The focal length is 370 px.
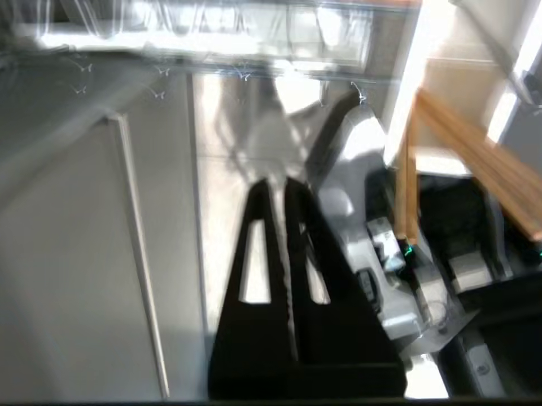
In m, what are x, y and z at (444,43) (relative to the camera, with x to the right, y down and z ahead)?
(0.127, -0.118, 0.278)

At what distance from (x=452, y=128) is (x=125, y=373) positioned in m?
0.478

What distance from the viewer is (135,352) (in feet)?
1.650

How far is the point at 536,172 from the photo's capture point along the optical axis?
256mm

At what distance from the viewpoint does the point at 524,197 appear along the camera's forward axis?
254 mm

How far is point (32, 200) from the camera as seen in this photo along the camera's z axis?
29.7cm

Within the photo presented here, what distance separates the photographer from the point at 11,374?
0.269 m

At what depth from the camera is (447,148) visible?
28.5cm

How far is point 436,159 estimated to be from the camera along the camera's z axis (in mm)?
292

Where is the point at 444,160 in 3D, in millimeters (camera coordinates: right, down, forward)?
(132, -32, 290)

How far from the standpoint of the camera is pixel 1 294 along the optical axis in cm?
26.0

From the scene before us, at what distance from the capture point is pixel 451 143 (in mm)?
283

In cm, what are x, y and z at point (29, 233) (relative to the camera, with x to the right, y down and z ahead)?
(-20.1, 2.5, 29.0)
